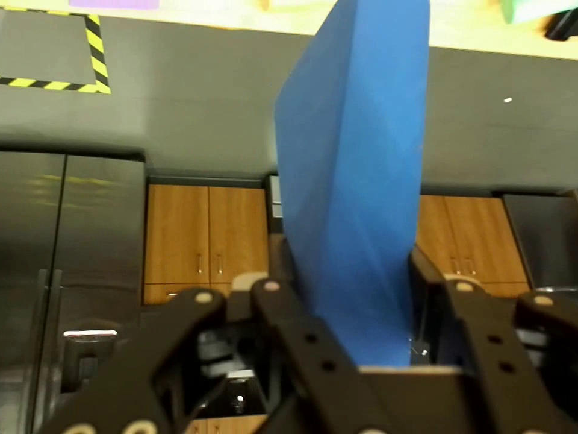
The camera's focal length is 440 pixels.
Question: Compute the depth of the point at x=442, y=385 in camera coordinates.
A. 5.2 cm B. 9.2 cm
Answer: B

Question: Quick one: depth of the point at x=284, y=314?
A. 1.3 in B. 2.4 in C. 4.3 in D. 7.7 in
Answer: C

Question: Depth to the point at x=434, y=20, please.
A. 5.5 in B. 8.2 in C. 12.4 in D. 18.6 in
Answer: D

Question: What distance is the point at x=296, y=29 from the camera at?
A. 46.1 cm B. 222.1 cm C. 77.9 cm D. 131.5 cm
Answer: A

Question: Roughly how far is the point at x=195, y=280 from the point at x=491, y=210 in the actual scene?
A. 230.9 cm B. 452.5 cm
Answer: A

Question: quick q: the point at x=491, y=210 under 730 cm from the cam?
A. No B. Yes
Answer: B

